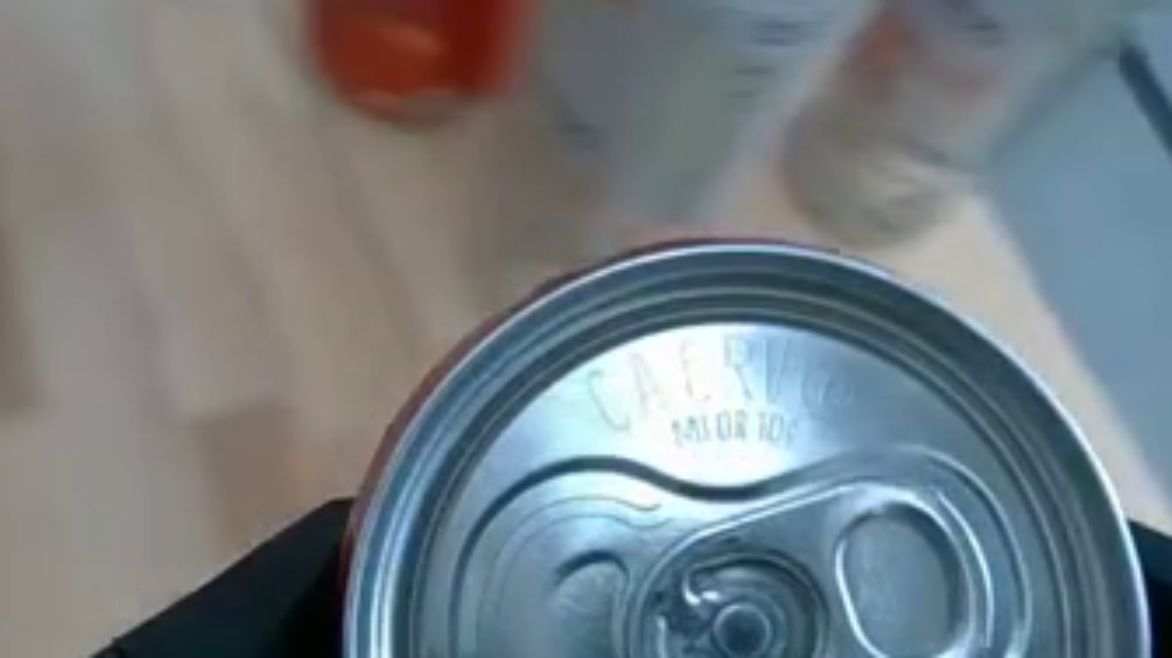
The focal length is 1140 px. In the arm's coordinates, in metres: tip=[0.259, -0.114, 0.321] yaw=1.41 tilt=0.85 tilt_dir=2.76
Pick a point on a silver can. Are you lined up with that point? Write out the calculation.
Silver can: pixel (743, 617)
Going straight down, the gripper lands at: (743, 546)
Offset right in the image ≈ -0.007 m
Offset up in the image ≈ -0.012 m
Image right, in the arm's axes = (cos(yaw), sin(yaw)) = (cos(1.41), sin(1.41)) = (0.160, 0.987)
Image up, in the arm's axes = (-sin(yaw), cos(yaw)) = (-0.987, 0.160)
Move = offset right × image right + offset up × image up = -0.007 × (0.160, 0.987) + (-0.012) × (-0.987, 0.160) = (0.011, -0.009) m
Target = tip + move = (0.259, -0.114) + (0.011, -0.009) = (0.270, -0.123) m
Length of the move = √(0.011² + (-0.009)²) = 0.014 m
Lined up (within 0.02 m)? 0.014 < 0.02, so yes
